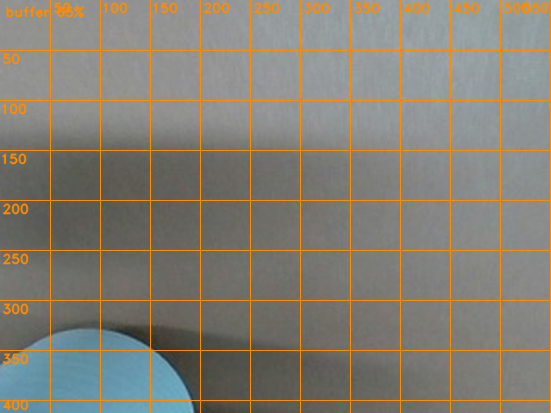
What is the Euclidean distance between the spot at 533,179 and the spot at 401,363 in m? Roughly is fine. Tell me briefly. Around 0.06 metres.
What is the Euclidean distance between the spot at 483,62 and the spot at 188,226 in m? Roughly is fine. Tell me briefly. Close to 0.08 metres.
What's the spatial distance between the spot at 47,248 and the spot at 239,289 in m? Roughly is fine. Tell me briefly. Best guess: 0.05 metres.
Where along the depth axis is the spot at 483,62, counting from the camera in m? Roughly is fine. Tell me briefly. I'd estimate 0.18 metres.
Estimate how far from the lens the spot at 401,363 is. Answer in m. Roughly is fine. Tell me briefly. Roughly 0.20 metres.
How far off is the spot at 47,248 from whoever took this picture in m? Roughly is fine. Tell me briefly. It's about 0.19 metres away.
